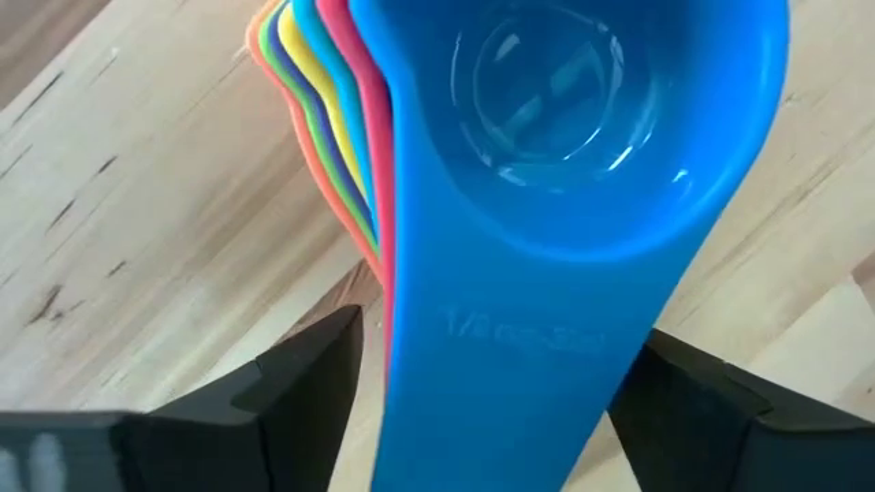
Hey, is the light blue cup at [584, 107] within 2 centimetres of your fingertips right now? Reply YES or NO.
NO
